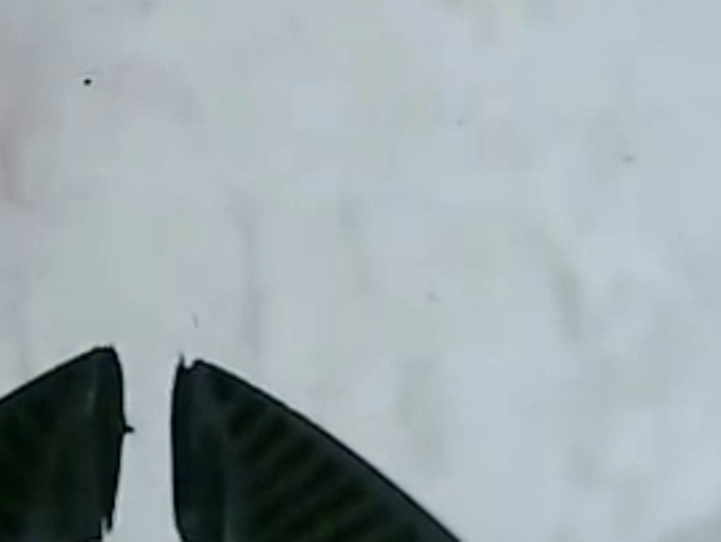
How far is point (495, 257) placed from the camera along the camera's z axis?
19.3 cm

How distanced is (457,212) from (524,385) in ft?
0.095

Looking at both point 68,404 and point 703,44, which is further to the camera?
point 703,44

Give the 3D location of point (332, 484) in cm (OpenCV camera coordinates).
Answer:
(-0.3, 2.0, 11.5)

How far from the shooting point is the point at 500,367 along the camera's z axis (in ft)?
0.637

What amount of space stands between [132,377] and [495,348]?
2.26 inches

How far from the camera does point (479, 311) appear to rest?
0.193m

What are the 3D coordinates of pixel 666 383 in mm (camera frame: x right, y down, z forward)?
(47, 17, 196)

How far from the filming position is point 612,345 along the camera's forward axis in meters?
0.195

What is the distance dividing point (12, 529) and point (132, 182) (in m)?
0.093

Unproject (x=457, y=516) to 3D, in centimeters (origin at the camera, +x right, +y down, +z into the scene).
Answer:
(1.5, 3.9, 19.6)

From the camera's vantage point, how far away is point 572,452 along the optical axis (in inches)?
7.72

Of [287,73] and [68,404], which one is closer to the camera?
[68,404]

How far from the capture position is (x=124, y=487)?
0.629ft

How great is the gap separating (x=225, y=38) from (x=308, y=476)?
0.302 ft

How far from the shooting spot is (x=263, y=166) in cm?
18.9

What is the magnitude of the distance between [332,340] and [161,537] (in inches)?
1.65

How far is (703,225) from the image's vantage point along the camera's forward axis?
195 millimetres

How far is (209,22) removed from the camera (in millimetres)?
187

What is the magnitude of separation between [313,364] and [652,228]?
0.056m

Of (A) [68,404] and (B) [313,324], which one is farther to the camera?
(B) [313,324]
